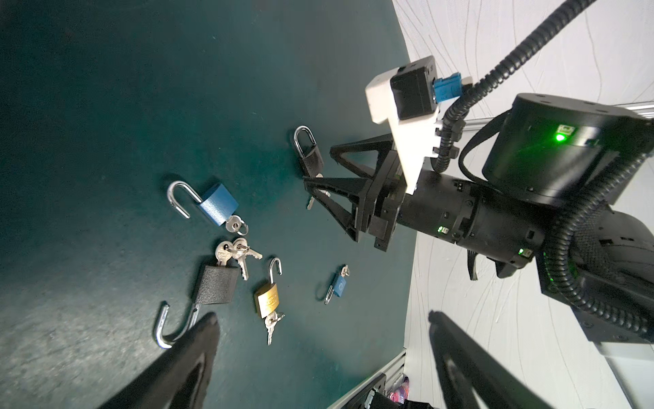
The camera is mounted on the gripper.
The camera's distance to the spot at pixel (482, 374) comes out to 6.4 cm.
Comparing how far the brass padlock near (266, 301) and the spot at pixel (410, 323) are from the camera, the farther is the spot at pixel (410, 323).
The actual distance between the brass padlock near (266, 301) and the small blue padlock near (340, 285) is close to 14.7 cm.
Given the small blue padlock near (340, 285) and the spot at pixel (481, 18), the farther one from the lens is the spot at pixel (481, 18).
